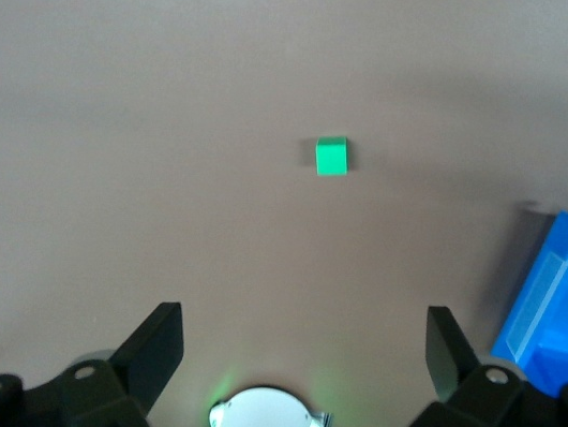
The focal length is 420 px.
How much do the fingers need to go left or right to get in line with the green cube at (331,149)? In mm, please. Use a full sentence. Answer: I need to move sideways to line up with the green cube at (331,149), and the move is 10 mm right.
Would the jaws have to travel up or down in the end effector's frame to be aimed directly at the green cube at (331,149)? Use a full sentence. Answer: To aim directly at the green cube at (331,149), the end effector must shift, in its own frame, up.
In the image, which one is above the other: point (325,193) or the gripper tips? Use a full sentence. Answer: In the image, point (325,193) is above the gripper tips.
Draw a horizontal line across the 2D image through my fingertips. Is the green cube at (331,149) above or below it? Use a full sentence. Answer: The green cube at (331,149) appears above the fingertips in the 2D image.
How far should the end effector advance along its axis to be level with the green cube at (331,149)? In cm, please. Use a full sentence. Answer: The remaining forward travel before the fingers are even with the green cube at (331,149) is 33.5 cm.
